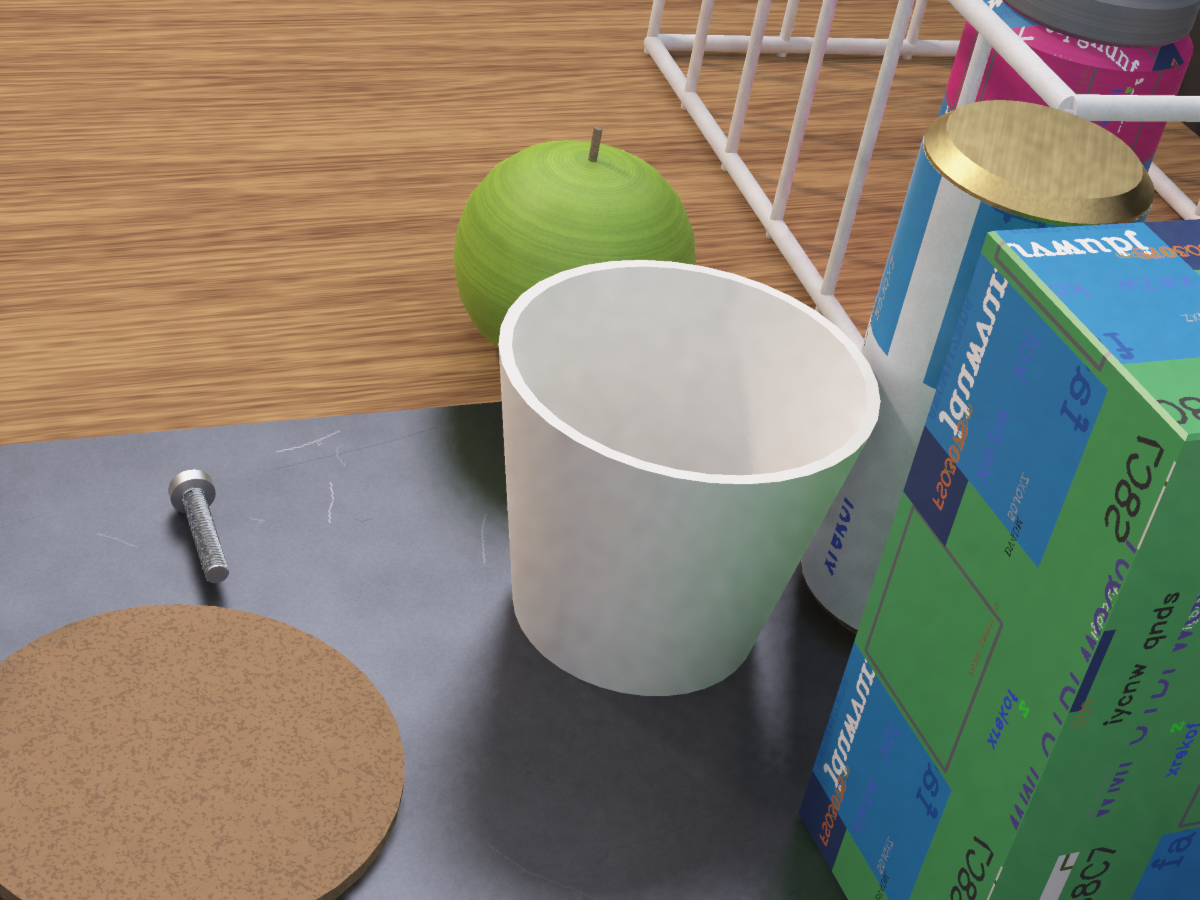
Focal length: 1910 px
The real-world distance between the cup at (678, 397) and the bolt at (196, 504) is approximately 0.125 meters.
The depth at the bolt at (196, 504) is 0.478 meters.
Of the spot at (1191, 334) and the spot at (570, 279), the camera is closer to the spot at (1191, 334).
The z-distance from the camera to the spot at (1193, 104) is 0.485 meters.
For the spot at (292, 754) versus the cup at (678, 397), closer to the camera is the spot at (292, 754).
The spot at (322, 739) has a depth from the camera of 0.427 meters.
The spot at (946, 384) appears at a camera distance of 0.363 meters.
Relative to the camera, the spot at (153, 718) sits at a depth of 0.424 meters.
